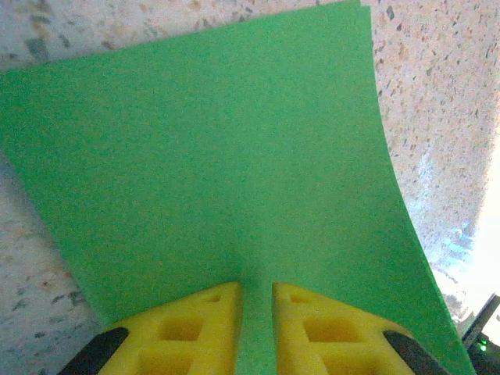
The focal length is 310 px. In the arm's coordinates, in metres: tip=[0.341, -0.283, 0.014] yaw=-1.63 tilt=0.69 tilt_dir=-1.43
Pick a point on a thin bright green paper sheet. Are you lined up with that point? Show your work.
Thin bright green paper sheet: at (186, 164)
Going straight down, the gripper lands at: (250, 296)
Error right in the image: about -0.019 m
Error up in the image: about 0.045 m
Image right, in the arm's axes = (cos(yaw), sin(yaw)) = (cos(-1.63), sin(-1.63)) = (-0.059, -0.998)
Image up, in the arm's axes = (-sin(yaw), cos(yaw)) = (0.998, -0.059)
Move = error right * image right + error up * image up = -0.019 * (-0.059, -0.998) + 0.045 * (0.998, -0.059) = (0.046, 0.016) m
Target = tip + move = (0.341, -0.283) + (0.046, 0.016) = (0.387, -0.267) m
Length of the move = sqrt(0.046^2 + 0.016^2) = 0.049 m
Lined up (within 0.02 m)? 0.049 >= 0.02, so no
